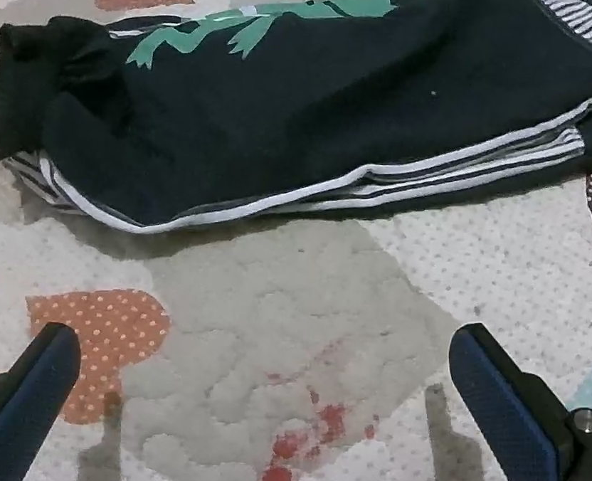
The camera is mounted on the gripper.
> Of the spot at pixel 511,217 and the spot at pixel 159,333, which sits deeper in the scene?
the spot at pixel 511,217
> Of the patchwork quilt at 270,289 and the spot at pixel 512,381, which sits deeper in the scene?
the patchwork quilt at 270,289
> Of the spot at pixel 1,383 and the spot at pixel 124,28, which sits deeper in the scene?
the spot at pixel 124,28
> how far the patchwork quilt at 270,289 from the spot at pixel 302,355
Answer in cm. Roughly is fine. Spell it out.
three centimetres
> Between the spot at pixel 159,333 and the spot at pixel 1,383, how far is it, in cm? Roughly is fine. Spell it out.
eight centimetres
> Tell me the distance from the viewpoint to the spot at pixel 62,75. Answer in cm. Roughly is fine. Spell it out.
sixteen centimetres
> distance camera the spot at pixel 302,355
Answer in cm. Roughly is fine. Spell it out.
fifteen centimetres
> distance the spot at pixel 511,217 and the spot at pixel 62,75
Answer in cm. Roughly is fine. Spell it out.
twenty-one centimetres
